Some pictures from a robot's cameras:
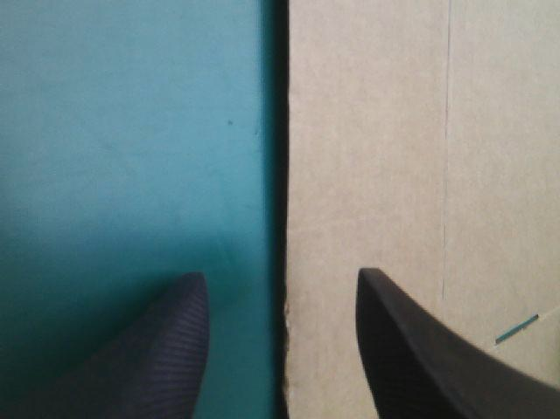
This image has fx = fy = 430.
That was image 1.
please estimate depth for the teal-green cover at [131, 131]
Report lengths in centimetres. 10.9 cm
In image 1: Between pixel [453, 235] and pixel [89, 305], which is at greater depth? pixel [453, 235]
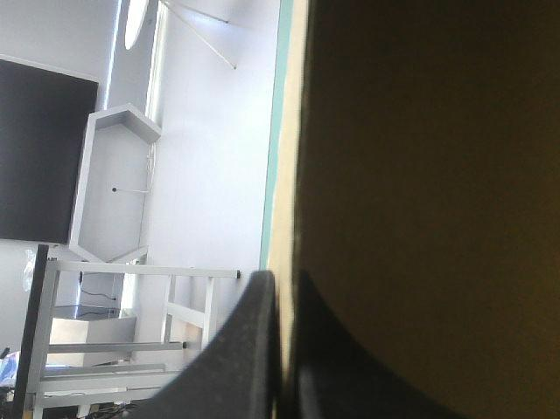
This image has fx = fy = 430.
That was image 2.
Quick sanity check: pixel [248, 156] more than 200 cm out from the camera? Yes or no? yes
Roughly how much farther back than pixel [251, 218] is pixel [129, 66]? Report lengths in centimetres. 294.4 cm
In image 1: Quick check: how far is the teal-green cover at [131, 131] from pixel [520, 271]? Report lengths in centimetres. 24.8 cm
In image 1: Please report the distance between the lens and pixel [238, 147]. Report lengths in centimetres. 12.9 cm
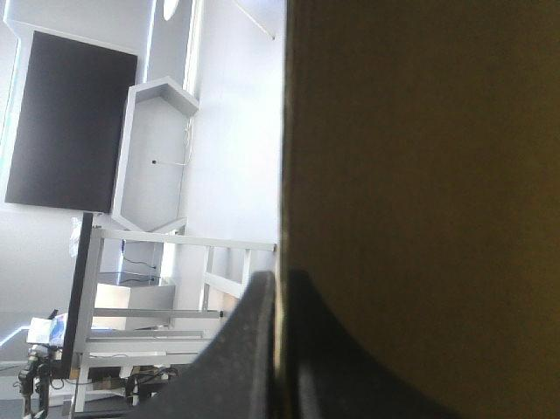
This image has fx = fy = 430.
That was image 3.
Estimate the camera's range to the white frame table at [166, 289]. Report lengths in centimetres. 516.3 cm
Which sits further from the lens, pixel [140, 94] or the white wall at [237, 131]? pixel [140, 94]
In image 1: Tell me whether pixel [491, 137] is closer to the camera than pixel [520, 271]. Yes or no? yes
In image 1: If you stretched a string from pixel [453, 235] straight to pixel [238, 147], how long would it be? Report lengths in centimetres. 13.2 cm
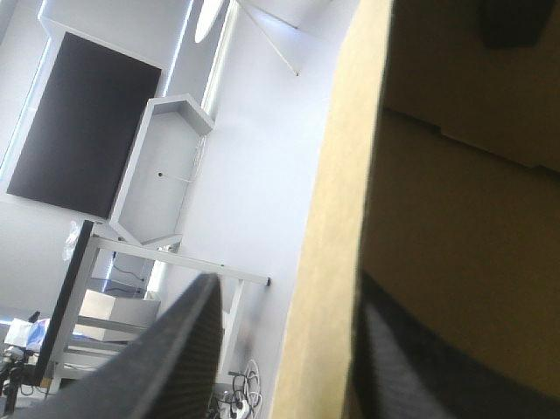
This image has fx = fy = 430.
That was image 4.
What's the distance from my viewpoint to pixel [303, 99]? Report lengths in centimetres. 304.0 cm
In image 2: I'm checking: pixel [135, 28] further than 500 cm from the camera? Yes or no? no
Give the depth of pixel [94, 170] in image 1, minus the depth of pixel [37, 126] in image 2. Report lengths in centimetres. -501.0 cm
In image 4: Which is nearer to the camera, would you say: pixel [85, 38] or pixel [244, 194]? pixel [244, 194]
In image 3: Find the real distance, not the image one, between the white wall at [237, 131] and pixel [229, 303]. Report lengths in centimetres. 141.8 cm
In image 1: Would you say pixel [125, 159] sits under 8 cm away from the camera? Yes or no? no
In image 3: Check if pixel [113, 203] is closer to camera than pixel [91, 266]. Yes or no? no
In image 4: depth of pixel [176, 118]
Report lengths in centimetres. 562.2 cm
